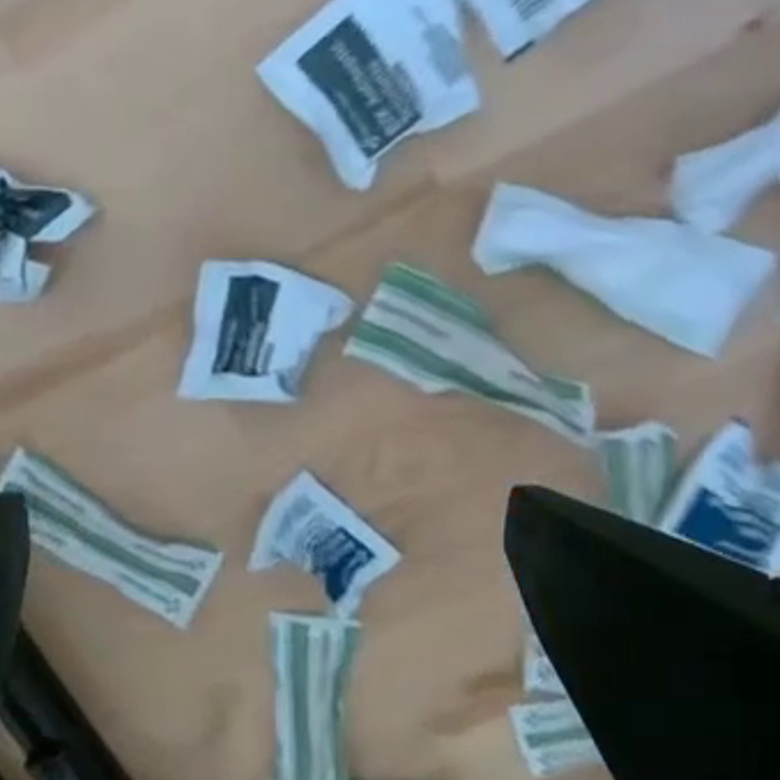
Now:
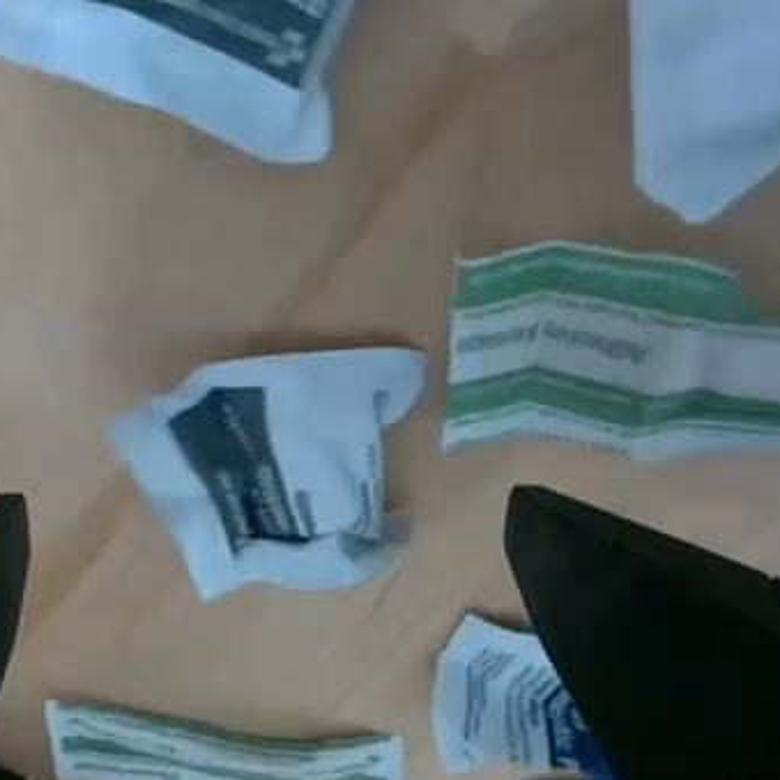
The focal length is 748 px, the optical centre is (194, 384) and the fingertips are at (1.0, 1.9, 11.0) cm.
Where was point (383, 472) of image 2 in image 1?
[312, 351]
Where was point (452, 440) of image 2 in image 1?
[349, 351]
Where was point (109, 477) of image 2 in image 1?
[178, 298]
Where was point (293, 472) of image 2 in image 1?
[271, 333]
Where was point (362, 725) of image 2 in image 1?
[204, 539]
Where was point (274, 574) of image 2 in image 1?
[230, 389]
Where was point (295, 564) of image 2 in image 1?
[243, 387]
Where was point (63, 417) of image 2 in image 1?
[160, 253]
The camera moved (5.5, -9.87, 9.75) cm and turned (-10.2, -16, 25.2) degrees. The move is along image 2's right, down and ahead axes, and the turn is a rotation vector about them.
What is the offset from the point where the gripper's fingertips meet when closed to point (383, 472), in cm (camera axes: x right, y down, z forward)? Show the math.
In image 1: (312, 351)
Lens distortion: small
With the camera's turn undone = (312, 351) rotated by (10.2, 16, -25.2) degrees = (482, 107)
Disparity in y = 107 - 472 = -365 px
Pixels from centre = 107 - 384 = -277 px
Depth = (focal length * move down - pixels from centre * move ahead) / disparity = (748 * (-9.87) - (-277) * 9.75) / (-365) = (-7382.76 - (-2700.75)) / (-365) = -4682.01 / (-365) = 12.8 cm
Right of the camera = (x - centre x) * depth / focal length = (383 - 194) * 12.8 / 748 = 3.2 cm
Down from the camera = (y - centre y) * depth / focal length = (472 - 384) * 12.8 / 748 = 1.5 cm
Offset = (right, down, depth) - fingertips = (3.2, 1.5, 12.8) - (1.0, 1.9, 11.0) = (2.2, -0.4, 1.8) cm
Between the fingers? no
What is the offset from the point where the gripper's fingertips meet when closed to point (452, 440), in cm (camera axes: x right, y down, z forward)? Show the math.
In image 1: (349, 351)
Lens distortion: small
With the camera's turn undone = (349, 351) rotated by (10.2, 16, -25.2) degrees = (524, 86)
Disparity in y = 86 - 440 = -354 px
Pixels from centre = 86 - 384 = -298 px
Depth = (focal length * move down - pixels from centre * move ahead) / disparity = (748 * (-9.87) - (-298) * 9.75) / (-354) = (-7382.76 - (-2905.5)) / (-354) = -4477.26 / (-354) = 12.6 cm
Right of the camera = (x - centre x) * depth / focal length = (452 - 194) * 12.6 / 748 = 4.3 cm
Down from the camera = (y - centre y) * depth / focal length = (440 - 384) * 12.6 / 748 = 0.9 cm
Offset = (right, down, depth) - fingertips = (4.3, 0.9, 12.6) - (1.0, 1.9, 11.0) = (3.3, -1.0, 1.6) cm
Between the fingers? no
